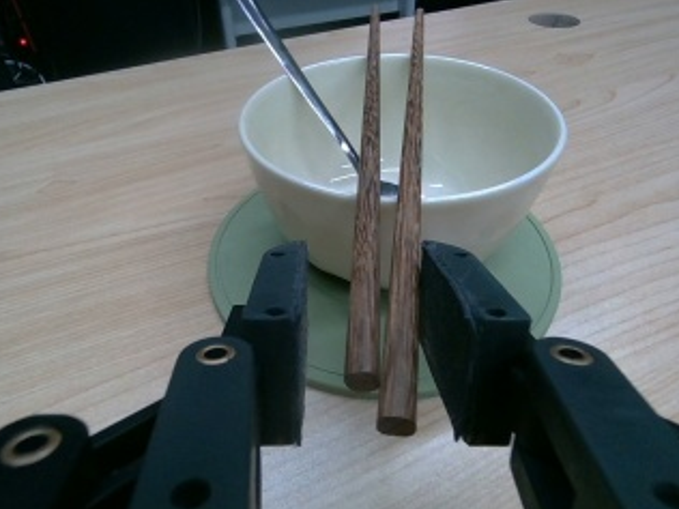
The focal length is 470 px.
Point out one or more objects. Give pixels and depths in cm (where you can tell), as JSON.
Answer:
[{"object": "bowl", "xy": [495, 160], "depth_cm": 20.9}, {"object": "chopsticks", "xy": [407, 220]}]

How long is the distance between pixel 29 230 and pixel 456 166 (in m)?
0.222

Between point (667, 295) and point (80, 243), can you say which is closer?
point (667, 295)

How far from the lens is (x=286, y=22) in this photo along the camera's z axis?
1.635m

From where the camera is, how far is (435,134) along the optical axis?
0.229 meters

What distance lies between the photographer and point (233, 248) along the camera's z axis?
220 mm

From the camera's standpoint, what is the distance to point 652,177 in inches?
10.53

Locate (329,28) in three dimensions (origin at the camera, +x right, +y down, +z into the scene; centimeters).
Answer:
(-3.9, -88.3, 182.2)

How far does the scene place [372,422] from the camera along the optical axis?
16.0cm

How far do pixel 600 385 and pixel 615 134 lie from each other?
0.975 feet

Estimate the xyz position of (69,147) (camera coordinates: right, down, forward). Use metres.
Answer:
(-0.181, -0.072, 0.304)

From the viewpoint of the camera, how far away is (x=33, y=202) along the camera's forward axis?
0.840ft

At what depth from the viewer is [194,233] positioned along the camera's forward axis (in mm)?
236

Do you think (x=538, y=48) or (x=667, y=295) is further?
(x=538, y=48)

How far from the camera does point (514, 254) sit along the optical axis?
0.707ft

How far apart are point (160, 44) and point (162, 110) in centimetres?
145.3

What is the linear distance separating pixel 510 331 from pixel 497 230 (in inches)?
3.66

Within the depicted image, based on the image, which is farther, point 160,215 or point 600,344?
point 160,215
